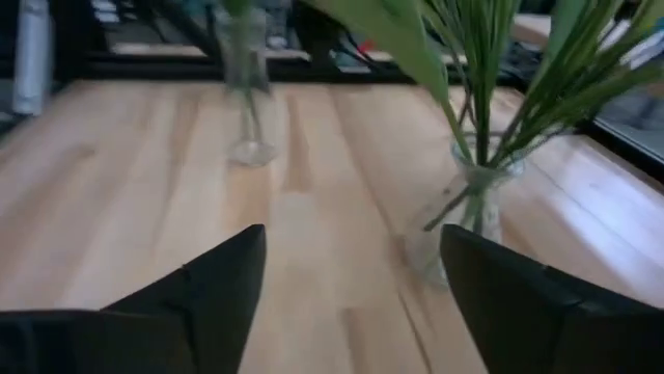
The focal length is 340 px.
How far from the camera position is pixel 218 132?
405mm

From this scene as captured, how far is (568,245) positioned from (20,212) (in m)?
0.465

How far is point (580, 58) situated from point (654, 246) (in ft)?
0.844

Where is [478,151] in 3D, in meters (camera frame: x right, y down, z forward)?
(0.091, -0.020, 0.207)

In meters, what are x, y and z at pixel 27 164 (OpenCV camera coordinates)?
(-0.296, -0.018, 0.325)

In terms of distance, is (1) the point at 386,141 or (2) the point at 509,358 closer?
(2) the point at 509,358

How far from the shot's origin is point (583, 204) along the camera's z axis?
0.344 meters

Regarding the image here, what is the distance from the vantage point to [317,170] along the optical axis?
1.172ft

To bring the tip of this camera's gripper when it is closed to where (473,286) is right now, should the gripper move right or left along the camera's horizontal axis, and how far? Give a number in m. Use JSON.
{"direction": "right", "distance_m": 0.026}

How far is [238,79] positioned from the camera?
0.312m

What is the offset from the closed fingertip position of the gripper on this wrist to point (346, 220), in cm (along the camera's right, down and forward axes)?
(0.3, 1.4, 19.0)

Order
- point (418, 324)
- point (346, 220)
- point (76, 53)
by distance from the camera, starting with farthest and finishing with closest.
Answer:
point (76, 53) > point (346, 220) > point (418, 324)

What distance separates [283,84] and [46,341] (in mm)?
535

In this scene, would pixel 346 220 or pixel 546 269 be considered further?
pixel 346 220

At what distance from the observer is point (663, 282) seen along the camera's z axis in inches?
10.59

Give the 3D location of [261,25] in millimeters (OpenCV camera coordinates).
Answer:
(-59, -135, 286)

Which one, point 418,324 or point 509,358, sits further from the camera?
point 418,324

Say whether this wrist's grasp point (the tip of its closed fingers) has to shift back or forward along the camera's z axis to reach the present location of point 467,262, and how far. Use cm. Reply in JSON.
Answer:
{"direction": "back", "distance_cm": 2.1}

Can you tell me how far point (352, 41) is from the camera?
550 millimetres

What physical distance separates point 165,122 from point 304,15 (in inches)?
10.20

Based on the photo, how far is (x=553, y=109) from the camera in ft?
0.554

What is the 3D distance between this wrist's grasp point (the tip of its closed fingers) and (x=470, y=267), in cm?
3.4

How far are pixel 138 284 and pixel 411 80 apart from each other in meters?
0.503

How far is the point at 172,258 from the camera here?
251mm

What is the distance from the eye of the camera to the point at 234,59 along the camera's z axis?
0.299 m

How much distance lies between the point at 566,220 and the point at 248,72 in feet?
1.089

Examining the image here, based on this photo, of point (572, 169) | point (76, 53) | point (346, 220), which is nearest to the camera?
point (346, 220)
